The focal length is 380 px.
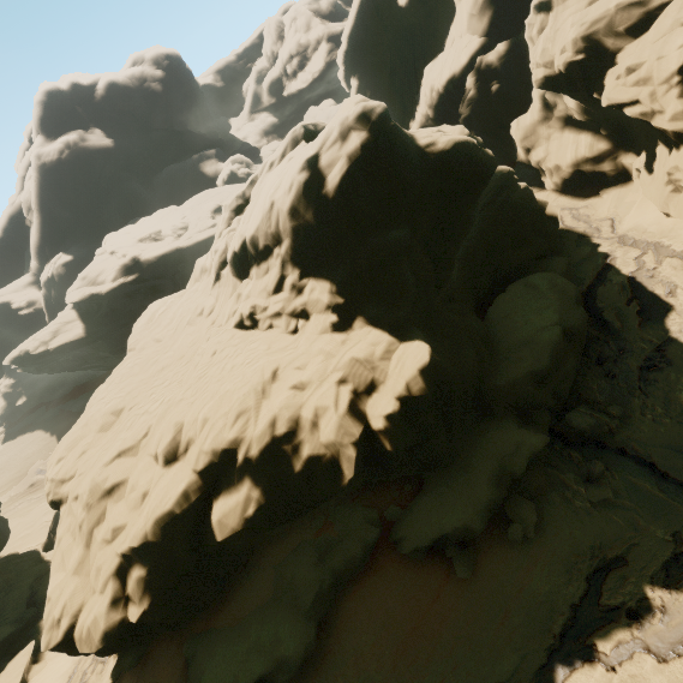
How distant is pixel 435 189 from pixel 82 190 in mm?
78357

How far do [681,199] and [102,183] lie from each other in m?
83.2

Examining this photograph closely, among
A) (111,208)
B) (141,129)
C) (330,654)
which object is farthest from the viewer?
(141,129)

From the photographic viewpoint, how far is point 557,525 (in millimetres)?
10123

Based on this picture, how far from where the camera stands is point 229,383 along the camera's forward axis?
12.3 m

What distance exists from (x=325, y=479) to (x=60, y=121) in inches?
3757

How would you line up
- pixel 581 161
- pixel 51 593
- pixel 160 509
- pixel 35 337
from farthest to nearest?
pixel 35 337 → pixel 581 161 → pixel 51 593 → pixel 160 509

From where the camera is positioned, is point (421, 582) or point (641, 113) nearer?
point (421, 582)

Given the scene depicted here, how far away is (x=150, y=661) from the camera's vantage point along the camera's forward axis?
41.7 feet

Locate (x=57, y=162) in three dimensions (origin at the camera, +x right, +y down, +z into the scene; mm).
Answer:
(-49902, -31249, 69087)

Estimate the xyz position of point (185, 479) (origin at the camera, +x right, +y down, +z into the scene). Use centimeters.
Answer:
(-473, 421, 1161)

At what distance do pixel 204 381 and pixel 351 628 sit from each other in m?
8.87

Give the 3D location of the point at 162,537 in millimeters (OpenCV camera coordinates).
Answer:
(-5404, 5938, 11533)

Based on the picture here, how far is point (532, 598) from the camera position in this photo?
30.6 ft

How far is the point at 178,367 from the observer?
1733cm

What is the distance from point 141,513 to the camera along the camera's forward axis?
479 inches

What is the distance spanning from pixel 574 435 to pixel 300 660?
10.1 m

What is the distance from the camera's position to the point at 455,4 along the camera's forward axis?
30059 mm

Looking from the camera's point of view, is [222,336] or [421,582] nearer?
[421,582]

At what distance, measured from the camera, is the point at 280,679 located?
9.98 metres

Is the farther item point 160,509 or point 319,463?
point 160,509

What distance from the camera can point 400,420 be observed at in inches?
401

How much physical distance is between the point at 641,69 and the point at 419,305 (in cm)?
1461
